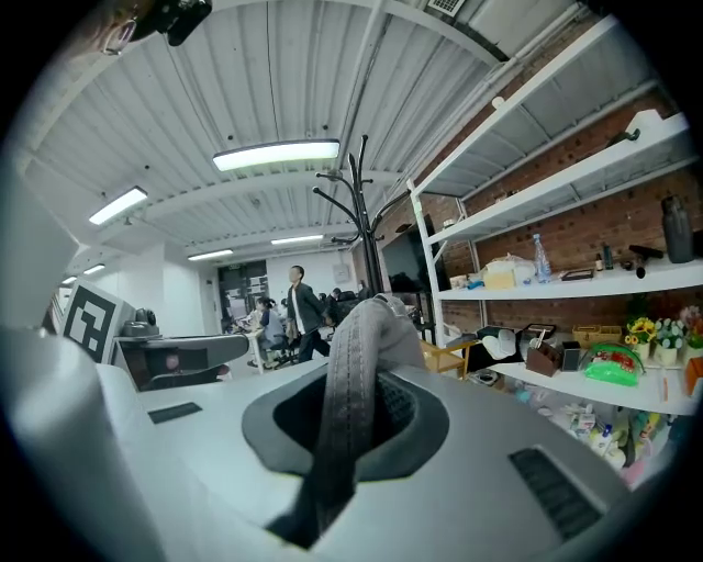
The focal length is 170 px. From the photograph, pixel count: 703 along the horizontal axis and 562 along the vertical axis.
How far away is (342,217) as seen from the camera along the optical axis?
3788 mm

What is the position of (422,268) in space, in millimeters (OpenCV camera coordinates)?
(728, -88, 1627)

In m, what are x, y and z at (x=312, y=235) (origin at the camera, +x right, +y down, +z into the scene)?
(-0.869, -0.926, 3.578)

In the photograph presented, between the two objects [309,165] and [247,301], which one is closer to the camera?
[309,165]

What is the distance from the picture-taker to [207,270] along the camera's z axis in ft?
13.560

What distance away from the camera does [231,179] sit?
1.761 metres

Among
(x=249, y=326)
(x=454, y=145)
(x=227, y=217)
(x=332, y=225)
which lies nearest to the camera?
(x=454, y=145)

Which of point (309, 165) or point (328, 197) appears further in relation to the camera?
point (309, 165)

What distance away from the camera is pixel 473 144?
0.647 meters

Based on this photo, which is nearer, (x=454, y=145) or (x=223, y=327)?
(x=454, y=145)

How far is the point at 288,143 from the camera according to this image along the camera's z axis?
3.841 feet

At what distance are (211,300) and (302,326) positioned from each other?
443.9cm

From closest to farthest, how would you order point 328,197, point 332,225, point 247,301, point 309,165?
1. point 328,197
2. point 309,165
3. point 332,225
4. point 247,301

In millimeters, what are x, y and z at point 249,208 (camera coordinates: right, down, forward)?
(-1807, -1229, 2559)

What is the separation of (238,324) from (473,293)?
9.403 feet

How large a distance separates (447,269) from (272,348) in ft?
8.772

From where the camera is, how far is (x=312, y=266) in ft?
16.363

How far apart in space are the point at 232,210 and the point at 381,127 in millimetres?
2677

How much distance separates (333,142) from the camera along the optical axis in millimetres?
1259

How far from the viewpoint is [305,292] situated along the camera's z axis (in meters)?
1.902

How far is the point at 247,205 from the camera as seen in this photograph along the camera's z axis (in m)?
2.469

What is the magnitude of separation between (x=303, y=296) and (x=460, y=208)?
6.343 feet

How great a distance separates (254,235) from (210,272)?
7.979ft
